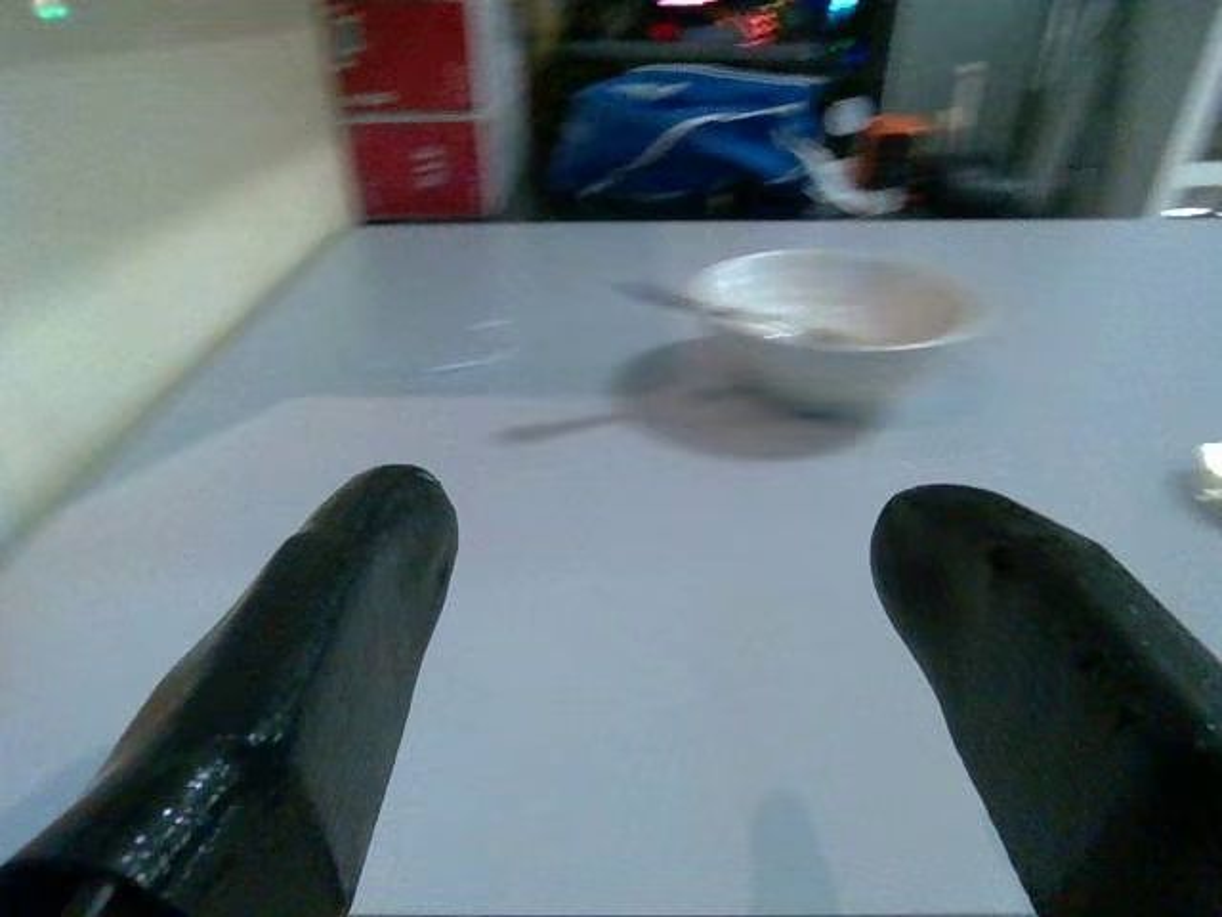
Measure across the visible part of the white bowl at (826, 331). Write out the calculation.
Real size ≈ 12.9 cm
Opposite edges: (709, 314), (945, 349)
Size in the image = √((945 − 709)² + (349 − 314)²) = 239 px
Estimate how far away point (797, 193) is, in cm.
87.7
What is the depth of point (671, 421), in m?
0.434
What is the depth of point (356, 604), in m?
0.069
